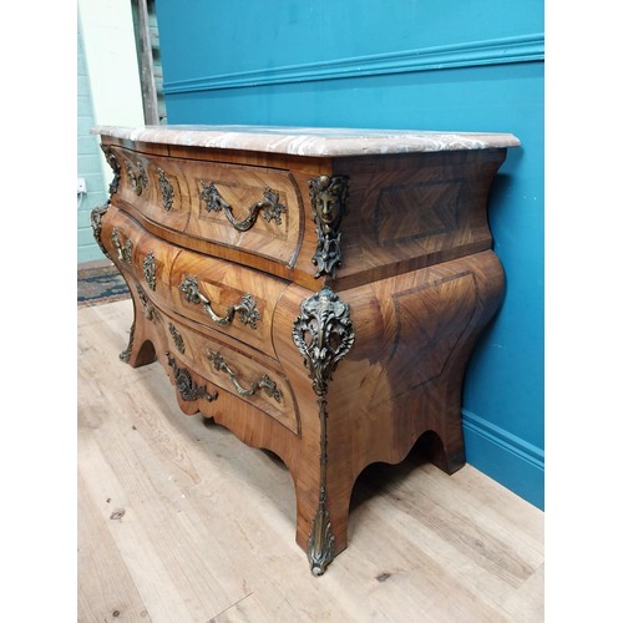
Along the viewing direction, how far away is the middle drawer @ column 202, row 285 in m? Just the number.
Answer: 2.21
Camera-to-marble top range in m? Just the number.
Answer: 1.76
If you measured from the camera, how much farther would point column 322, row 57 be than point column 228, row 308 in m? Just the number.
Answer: 0.67
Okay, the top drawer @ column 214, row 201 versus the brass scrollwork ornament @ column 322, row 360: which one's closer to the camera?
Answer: brass scrollwork ornament
